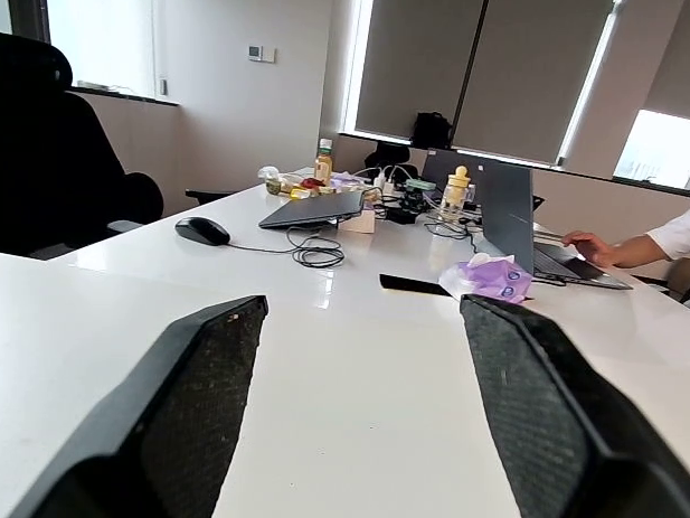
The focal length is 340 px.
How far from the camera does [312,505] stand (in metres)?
0.217

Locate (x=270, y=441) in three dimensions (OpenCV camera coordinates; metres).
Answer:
(-0.058, 0.142, 0.259)

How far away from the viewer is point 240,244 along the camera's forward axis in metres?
0.666

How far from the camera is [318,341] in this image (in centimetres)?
39.4

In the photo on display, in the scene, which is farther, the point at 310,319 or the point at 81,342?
the point at 310,319

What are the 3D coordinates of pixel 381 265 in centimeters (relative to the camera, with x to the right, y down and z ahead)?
(7.4, 1.4, 67.2)

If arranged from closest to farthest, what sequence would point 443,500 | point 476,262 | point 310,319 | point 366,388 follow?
point 443,500 → point 366,388 → point 310,319 → point 476,262

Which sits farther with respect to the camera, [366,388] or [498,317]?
[366,388]

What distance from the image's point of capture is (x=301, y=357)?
363 mm

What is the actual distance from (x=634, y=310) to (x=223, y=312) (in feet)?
2.776

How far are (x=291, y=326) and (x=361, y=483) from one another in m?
0.212

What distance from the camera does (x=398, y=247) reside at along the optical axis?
2.647 ft

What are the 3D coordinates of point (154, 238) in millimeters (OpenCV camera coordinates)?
(-338, -35, 620)

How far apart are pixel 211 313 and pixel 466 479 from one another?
26.6 cm

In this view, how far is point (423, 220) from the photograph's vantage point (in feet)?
3.690

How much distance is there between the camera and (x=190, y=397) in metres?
0.062

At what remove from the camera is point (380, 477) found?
24.4cm

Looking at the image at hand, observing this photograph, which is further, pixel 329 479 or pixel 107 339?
pixel 107 339

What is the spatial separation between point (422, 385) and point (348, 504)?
0.155 meters

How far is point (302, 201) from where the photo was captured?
0.986m

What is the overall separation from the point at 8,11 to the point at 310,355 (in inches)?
73.78

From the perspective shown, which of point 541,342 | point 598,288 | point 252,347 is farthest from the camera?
point 598,288

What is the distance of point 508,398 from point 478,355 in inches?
0.69
